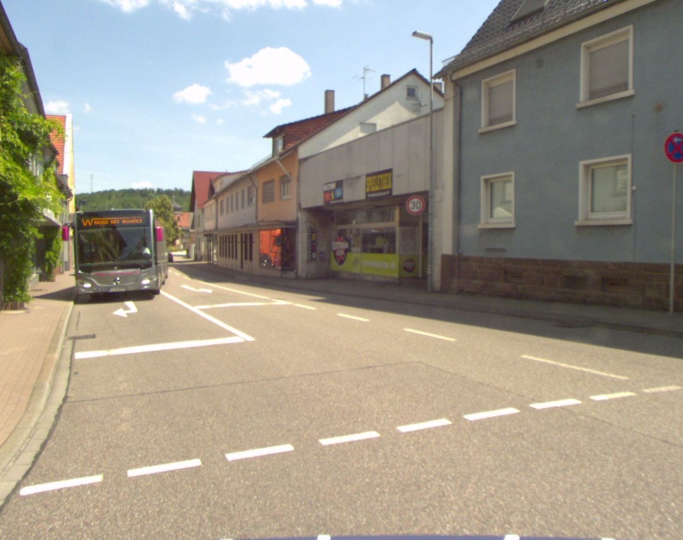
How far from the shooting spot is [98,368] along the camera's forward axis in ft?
26.9

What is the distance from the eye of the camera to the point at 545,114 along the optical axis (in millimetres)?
13737

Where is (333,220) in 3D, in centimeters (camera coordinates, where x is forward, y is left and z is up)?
(2814, 43, 250)

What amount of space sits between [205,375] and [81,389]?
1.54 meters

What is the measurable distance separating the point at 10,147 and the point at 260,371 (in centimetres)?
986

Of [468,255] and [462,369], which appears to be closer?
[462,369]

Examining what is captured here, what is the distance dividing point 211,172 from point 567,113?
210 feet

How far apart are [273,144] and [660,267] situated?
87.7ft

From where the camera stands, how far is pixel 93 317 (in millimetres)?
14466

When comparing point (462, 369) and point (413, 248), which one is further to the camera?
point (413, 248)

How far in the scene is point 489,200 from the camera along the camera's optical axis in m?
15.8

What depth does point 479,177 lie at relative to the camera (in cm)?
1597

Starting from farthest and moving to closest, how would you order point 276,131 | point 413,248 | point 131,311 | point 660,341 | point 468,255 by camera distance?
point 276,131, point 413,248, point 468,255, point 131,311, point 660,341

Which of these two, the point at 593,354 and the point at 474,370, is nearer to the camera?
the point at 474,370

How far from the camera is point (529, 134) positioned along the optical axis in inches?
560

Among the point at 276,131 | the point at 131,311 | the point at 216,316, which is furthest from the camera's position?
the point at 276,131

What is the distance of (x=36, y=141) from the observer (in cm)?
1379

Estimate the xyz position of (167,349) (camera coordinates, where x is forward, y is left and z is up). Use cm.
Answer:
(956, 302, -137)

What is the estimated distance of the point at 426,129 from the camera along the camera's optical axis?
1832 centimetres

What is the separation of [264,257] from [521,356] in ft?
90.4

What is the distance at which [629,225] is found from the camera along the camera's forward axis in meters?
11.8

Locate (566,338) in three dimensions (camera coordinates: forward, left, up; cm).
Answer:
(980, -388, -118)

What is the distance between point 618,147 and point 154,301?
14260 millimetres
